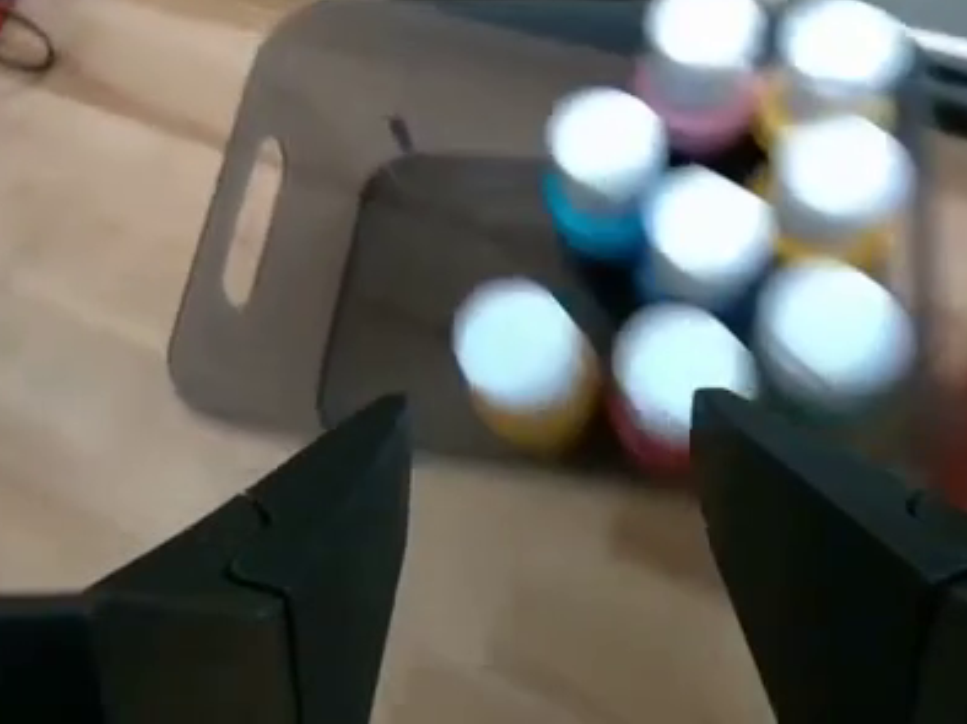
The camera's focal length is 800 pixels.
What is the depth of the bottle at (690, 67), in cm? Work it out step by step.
Physical size ≈ 2.9 cm
Opposite edges: (644, 60), (755, 78)
Size in the image = √((755 - 644)² + (78 - 60)²) = 112 px
Distance = focal length · physical size / size in the image = 800 · 2.9 / 112 = 20.7 cm
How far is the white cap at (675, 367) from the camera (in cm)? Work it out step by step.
Physical size ≈ 2.6 cm
Opposite edges: (627, 401), (728, 332)
Size in the image = √((728 - 627)² + (401 - 332)²) = 122 px
Distance = focal length · physical size / size in the image = 800 · 2.6 / 122 = 17.0 cm
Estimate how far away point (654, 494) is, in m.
0.26
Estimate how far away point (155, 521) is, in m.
0.29
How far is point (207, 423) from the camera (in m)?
0.30
